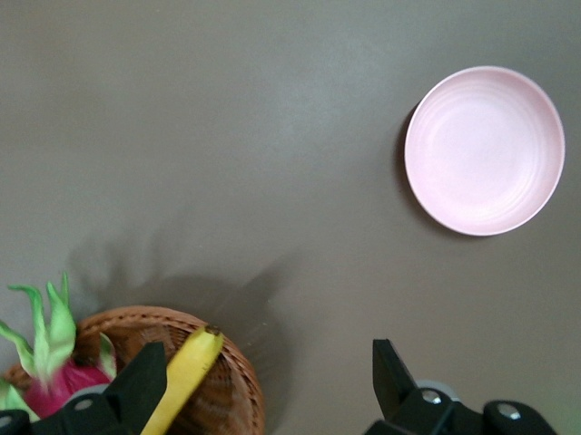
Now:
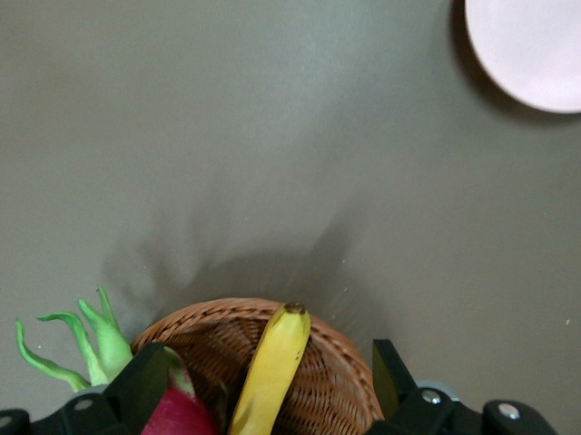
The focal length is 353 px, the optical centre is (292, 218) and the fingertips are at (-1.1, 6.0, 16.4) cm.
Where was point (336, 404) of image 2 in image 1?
[230, 416]
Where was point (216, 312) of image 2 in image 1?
[153, 316]
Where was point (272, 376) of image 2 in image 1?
[181, 378]
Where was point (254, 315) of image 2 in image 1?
[183, 327]
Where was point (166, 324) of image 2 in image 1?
[109, 316]
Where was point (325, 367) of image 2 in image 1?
[230, 383]
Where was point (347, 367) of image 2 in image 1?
[244, 387]
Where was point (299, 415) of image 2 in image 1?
[200, 420]
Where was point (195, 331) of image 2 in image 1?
[132, 327]
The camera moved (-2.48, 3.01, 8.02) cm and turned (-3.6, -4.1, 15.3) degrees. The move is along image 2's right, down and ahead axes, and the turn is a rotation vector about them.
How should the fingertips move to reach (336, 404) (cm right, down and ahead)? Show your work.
In image 1: (230, 416)
Lens distortion: small
Without the rotation = (230, 416) rotated by (3.6, 4.1, -15.3) degrees = (306, 393)
Disparity in x = 306 - 336 = -30 px
Pixels from centre = 306 - 292 = 14 px
Depth = (focal length · move right - pixels from centre · move ahead) / disparity = (353 · (-2.48) - 14 · 8.02) / (-30) = (-875.44 - 112.28) / (-30) = -987.72 / (-30) = 32.9 cm
Right of the camera ≈ 4.1 cm
Down from the camera ≈ 17.5 cm
From the fingertips = (right, down, depth) - fingertips = (4.1, 17.5, 32.9) - (-1.1, 6.0, 16.4) = (5.2, 11.5, 16.5) cm
Would the fingertips close on that exact spot? no
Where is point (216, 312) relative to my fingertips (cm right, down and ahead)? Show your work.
In image 1: (153, 316)
Lens distortion: small
Without the rotation = (153, 316) rotated by (3.6, 4.1, -15.3) degrees = (210, 319)
Disparity in y = 319 - 312 = 7 px, too small to triangulate
Depth by eye ≈ 28.2 cm
Right of the camera = (x - centre x) · depth / focal length = (216 - 292) · 28.2 / 353 = -6.1 cm
Down from the camera = (y - centre y) · depth / focal length = (312 - 218) · 28.2 / 353 = 7.5 cm
From the fingertips = (right, down, depth) - fingertips = (-6.1, 7.5, 28.2) - (-1.1, 6.0, 16.4) = (-5.0, 1.5, 11.8) cm
Would the fingertips close on that exact spot? no
